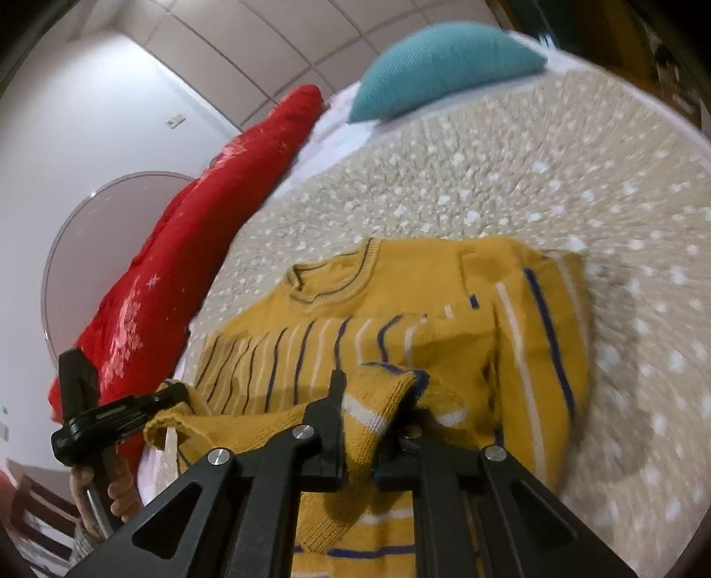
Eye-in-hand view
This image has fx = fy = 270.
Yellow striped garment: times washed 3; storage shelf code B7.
How far is the red patterned quilt at (187,267) from me, looking through this camera? Answer in centimeters.
It's about 53.3 cm away.

Which is the more distant of pixel (240,469) and pixel (158,301)?
Farther: pixel (158,301)

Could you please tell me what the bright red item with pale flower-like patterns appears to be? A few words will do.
A rolled or folded quilt

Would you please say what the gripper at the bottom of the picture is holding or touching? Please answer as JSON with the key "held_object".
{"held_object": "yellow striped garment"}

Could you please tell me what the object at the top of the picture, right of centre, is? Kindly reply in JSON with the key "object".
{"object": "pillow"}

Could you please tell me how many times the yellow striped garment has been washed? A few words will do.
3 times

